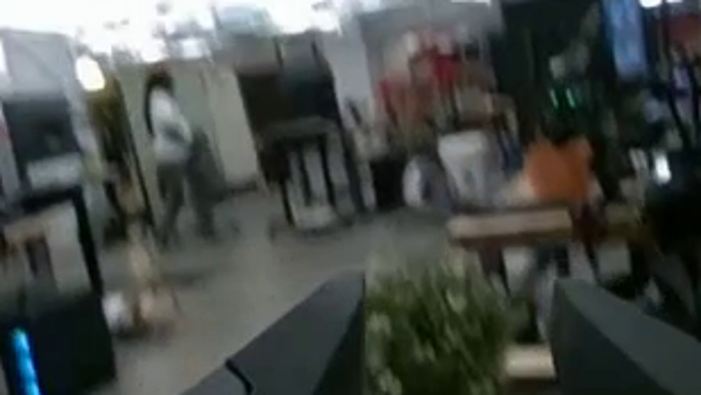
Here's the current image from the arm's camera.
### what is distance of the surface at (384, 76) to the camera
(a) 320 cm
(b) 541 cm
b

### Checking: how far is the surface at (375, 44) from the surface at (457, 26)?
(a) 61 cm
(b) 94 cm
a

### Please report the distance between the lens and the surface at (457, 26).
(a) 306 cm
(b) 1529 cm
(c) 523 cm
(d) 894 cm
c

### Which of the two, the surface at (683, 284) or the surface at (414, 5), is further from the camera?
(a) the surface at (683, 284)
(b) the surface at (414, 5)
b

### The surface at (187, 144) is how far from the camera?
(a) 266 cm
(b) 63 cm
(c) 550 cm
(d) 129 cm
c

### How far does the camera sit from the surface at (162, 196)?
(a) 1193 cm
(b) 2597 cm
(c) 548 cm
c

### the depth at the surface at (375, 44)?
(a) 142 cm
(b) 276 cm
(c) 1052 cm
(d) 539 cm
d

